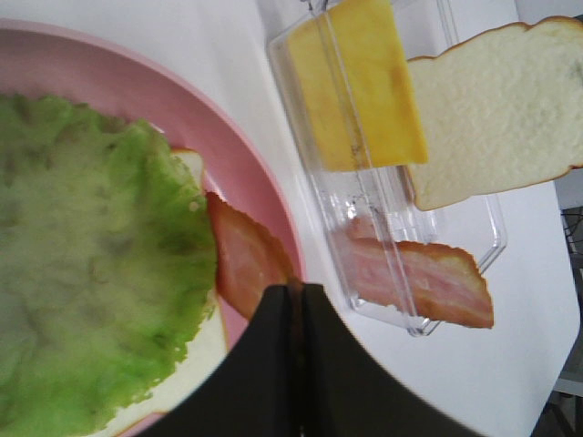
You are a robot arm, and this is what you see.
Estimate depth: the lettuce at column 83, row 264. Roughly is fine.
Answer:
15 centimetres
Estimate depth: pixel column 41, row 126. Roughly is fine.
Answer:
15 centimetres
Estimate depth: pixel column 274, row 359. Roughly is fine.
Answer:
8 centimetres
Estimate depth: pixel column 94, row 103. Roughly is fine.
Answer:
17 centimetres
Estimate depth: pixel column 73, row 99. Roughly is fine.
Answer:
16 centimetres
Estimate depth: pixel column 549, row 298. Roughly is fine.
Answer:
53 centimetres
